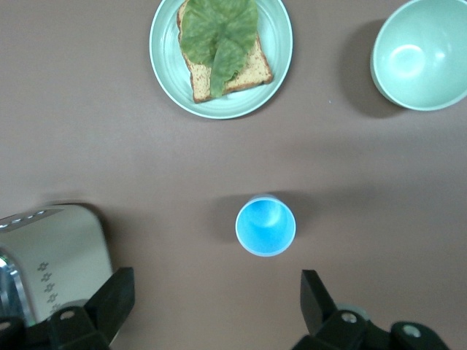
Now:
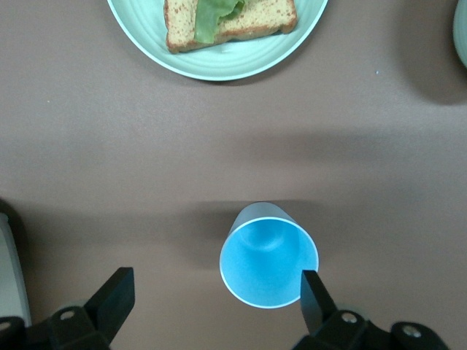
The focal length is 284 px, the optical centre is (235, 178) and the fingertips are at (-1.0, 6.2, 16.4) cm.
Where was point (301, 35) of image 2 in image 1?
[277, 83]
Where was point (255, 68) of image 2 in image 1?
[249, 108]
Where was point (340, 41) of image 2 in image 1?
[303, 84]
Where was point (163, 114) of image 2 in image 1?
[193, 141]
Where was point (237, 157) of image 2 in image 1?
[243, 164]
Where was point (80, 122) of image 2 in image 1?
[141, 151]
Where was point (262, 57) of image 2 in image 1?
[253, 100]
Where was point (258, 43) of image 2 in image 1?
[250, 91]
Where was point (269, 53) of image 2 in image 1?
[258, 97]
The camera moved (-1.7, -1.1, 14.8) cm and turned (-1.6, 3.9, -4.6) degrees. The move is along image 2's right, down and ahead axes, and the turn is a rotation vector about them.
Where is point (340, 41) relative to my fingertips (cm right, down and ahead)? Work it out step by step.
Same point in image 1: (303, 84)
Lens distortion: small
Without the rotation = (303, 84) rotated by (1.6, -3.9, 4.6) degrees = (291, 82)
Shift in x = 291 − 340 = -49 px
Pixels from centre = 291 − 235 = 56 px
Depth = (focal length × move right − pixels from centre × move ahead) ÷ shift = (284 × (-1.7) − 56 × 14.8) ÷ (-49) = (-482.8 − 828.8) ÷ (-49) = -1311.6 ÷ (-49) = 26.8 cm
Right of the camera = (x − centre x) × depth ÷ focal length = (340 − 235) × 26.8 ÷ 284 = 9.9 cm
Down from the camera = (y − centre y) × depth ÷ focal length = (41 − 178) × 26.8 ÷ 284 = -12.9 cm
Offset = (right, down, depth) − fingertips = (9.9, -12.9, 26.8) − (-1.0, 6.2, 16.4) = (10.9, -19.1, 10.4) cm
Between the fingers? no
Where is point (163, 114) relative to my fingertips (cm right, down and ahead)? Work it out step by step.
Same point in image 1: (193, 141)
Lens distortion: small, but the point shifts too little to triangulate reliably
Estimated depth ≈ 28.1 cm
Right of the camera = (x − centre x) × depth ÷ focal length = (163 − 235) × 28.1 ÷ 284 = -7.1 cm
Down from the camera = (y − centre y) × depth ÷ focal length = (114 − 178) × 28.1 ÷ 284 = -6.3 cm
Offset = (right, down, depth) − fingertips = (-7.1, -6.3, 28.1) − (-1.0, 6.2, 16.4) = (-6.1, -12.5, 11.7) cm
Between the fingers? no
